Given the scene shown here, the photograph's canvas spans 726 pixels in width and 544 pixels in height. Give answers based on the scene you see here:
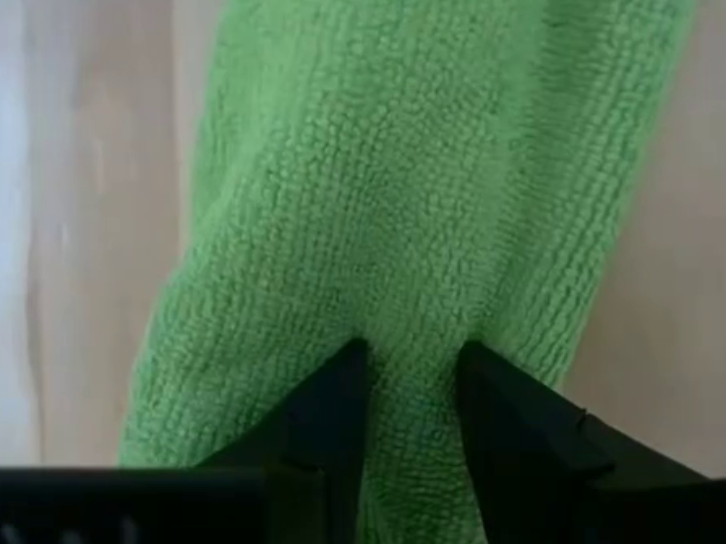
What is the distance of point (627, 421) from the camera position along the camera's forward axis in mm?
99

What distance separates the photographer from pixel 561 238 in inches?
3.87

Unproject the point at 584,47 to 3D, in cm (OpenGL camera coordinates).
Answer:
(4.1, 4.2, -9.8)

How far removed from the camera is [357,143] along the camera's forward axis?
0.101 metres

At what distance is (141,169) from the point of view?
0.414 ft

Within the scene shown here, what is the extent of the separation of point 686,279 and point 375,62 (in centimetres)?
7.0

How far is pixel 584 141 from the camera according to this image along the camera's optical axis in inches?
3.86

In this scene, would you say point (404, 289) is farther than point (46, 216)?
No

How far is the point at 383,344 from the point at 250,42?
0.069 m

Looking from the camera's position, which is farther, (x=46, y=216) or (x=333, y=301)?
(x=46, y=216)

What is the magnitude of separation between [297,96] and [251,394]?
2.37 inches

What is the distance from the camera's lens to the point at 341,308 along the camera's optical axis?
10.6cm

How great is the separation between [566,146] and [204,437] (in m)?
0.091

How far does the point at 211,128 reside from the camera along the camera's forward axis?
11.7cm

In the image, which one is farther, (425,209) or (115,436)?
(115,436)

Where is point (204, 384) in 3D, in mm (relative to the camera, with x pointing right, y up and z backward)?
(-32, -23, -106)

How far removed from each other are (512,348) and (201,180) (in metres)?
0.076

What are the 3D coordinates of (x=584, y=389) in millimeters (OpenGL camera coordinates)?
(43, -23, -100)

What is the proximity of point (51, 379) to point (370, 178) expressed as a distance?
0.340 ft

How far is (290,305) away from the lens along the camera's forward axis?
0.105m

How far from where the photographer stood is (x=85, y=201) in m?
0.131
